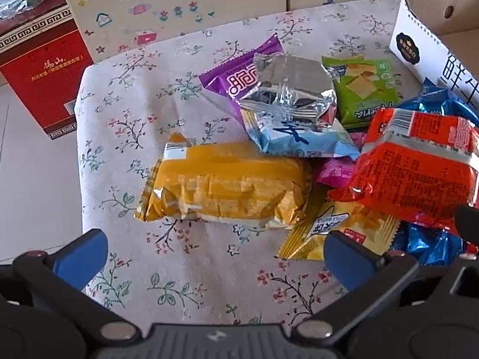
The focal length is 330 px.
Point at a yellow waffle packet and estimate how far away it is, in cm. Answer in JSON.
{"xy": [229, 183], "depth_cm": 22.6}
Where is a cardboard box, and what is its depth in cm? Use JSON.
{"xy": [39, 51], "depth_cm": 53.3}
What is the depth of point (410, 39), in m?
0.30
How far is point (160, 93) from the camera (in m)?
0.35
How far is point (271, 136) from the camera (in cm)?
22.7
